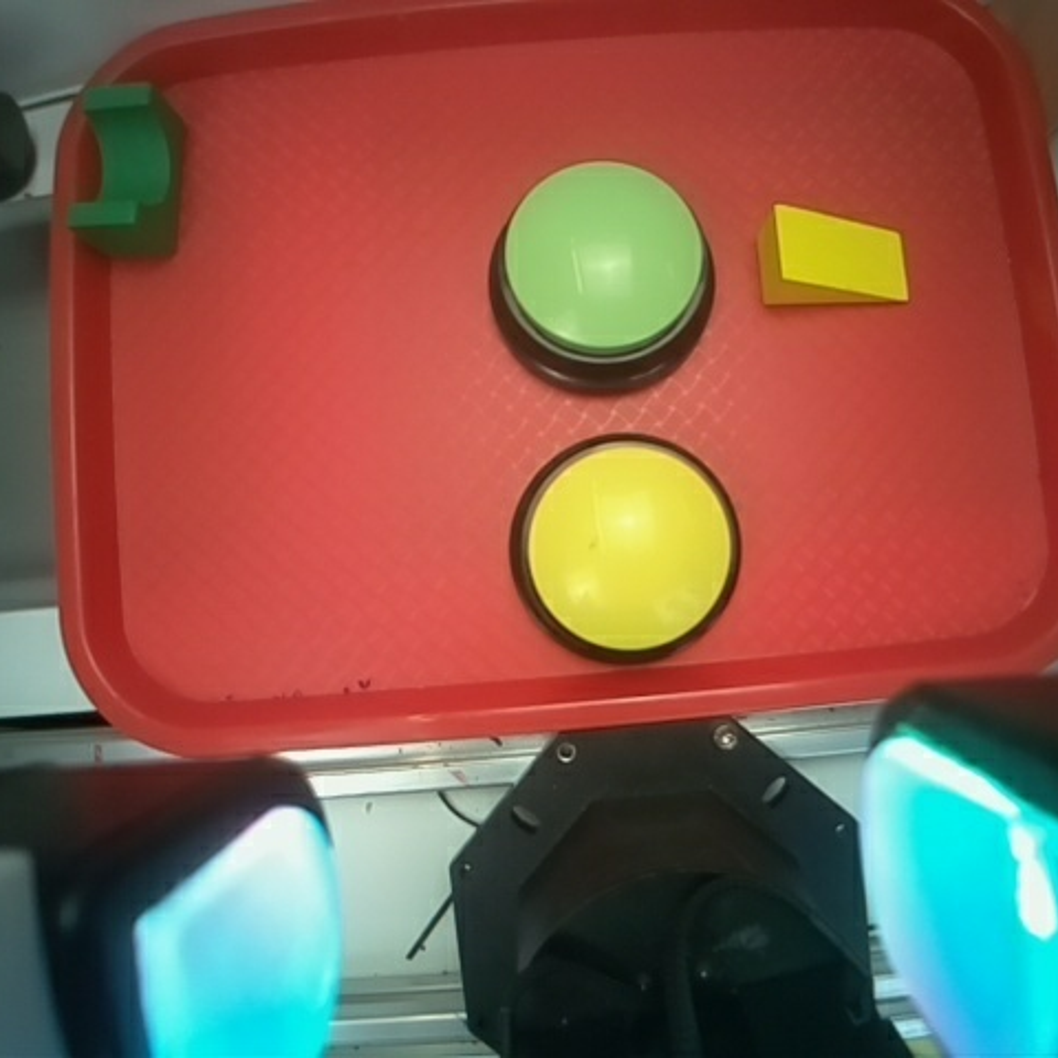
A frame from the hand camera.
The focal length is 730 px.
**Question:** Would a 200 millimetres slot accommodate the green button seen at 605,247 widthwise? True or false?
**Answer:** True

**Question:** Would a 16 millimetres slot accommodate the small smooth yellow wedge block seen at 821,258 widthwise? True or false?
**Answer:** False

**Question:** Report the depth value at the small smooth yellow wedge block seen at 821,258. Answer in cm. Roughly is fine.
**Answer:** 28 centimetres

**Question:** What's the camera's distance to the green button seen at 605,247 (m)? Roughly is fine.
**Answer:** 0.25 metres

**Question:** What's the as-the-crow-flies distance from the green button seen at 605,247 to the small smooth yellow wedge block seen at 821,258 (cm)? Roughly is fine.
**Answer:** 9 centimetres

